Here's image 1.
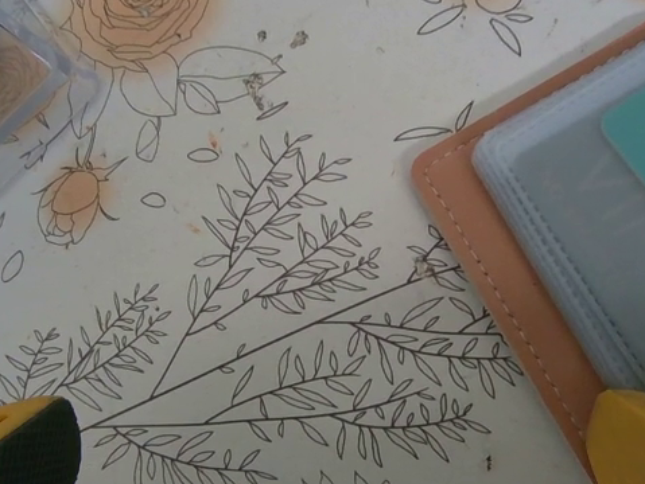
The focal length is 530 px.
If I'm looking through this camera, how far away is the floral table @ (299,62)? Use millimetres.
120
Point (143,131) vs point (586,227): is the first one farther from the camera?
yes
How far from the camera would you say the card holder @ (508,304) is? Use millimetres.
106
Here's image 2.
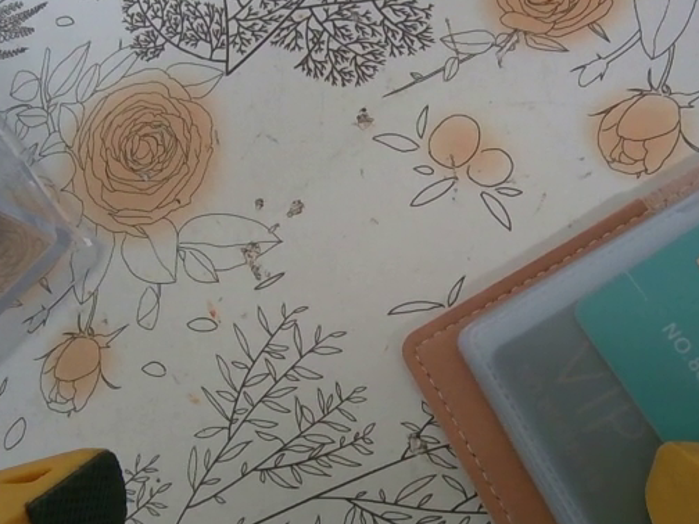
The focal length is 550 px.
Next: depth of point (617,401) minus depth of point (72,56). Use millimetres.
-54
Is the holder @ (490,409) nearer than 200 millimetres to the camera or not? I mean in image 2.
yes
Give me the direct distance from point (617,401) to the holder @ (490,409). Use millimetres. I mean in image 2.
24
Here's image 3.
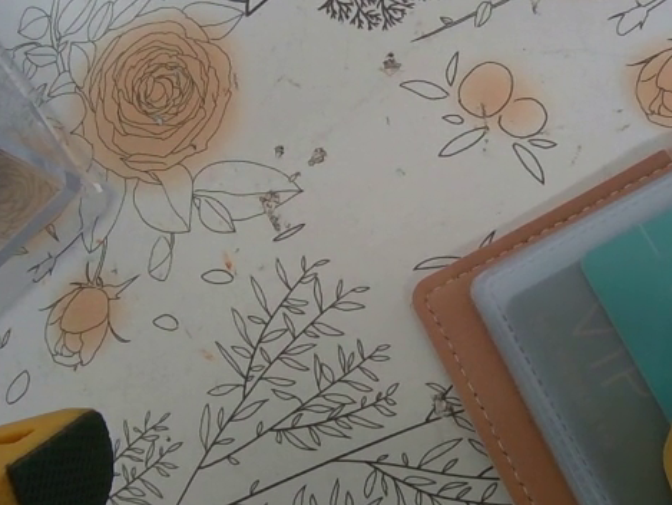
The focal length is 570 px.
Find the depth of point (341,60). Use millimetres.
126
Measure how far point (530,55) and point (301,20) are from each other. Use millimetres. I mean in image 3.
53
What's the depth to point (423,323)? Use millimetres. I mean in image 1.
110
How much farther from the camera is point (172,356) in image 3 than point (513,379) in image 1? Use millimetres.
24
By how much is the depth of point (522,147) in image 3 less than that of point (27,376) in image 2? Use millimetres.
23
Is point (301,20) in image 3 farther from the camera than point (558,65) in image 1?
yes
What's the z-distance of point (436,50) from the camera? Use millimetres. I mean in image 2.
126
